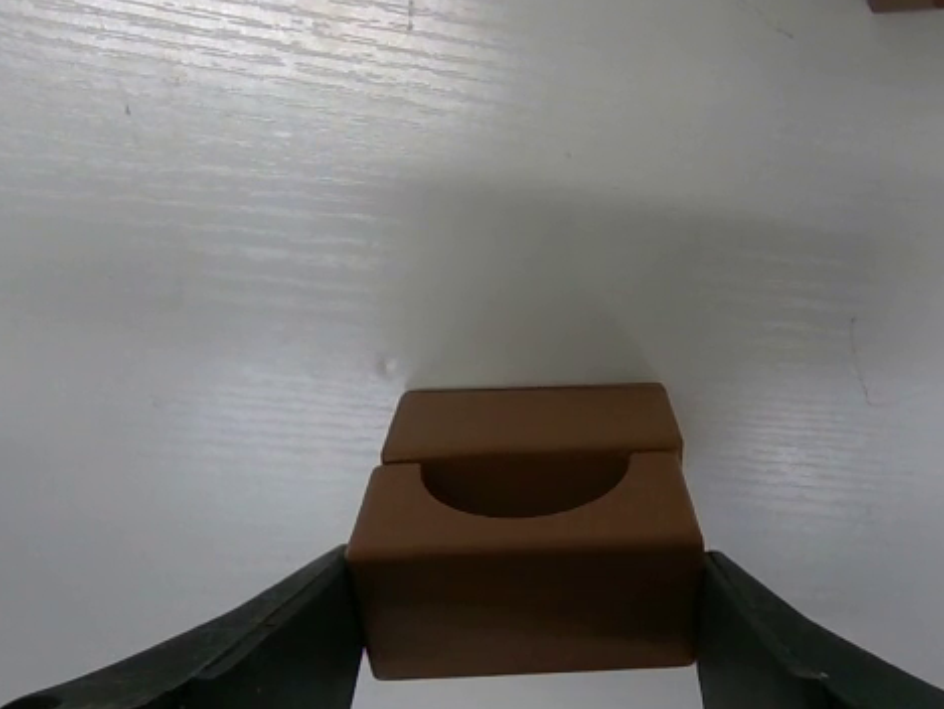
(1) depth from camera for the notched reddish-brown wood block located at x=526, y=540
I need it in inches.
Solution: 5
